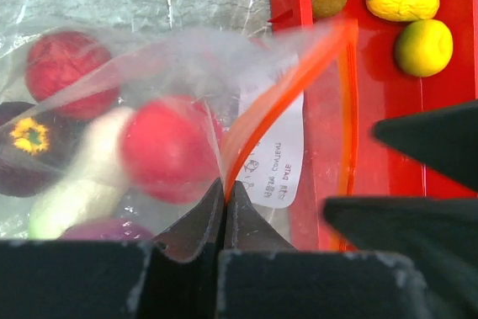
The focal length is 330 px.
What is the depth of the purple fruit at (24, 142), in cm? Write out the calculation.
Real size ≈ 7.0 cm
Edges: (24, 102), (24, 196)
Apparent size = 196 - 102 = 94 px
Depth = focal length × real size / apparent size = 330 × 7.0 / 94 = 24.6 cm
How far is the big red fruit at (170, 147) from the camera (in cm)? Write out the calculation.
Real size ≈ 8.1 cm
Edges: (166, 201), (174, 96)
Apparent size = √((174 - 166)² + (201 - 96)²) = 105 px
Depth = focal length × real size / apparent size = 330 × 8.1 / 105 = 25.5 cm
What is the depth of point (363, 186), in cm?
44.6
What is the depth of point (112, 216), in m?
0.235
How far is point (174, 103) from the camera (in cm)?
25.6
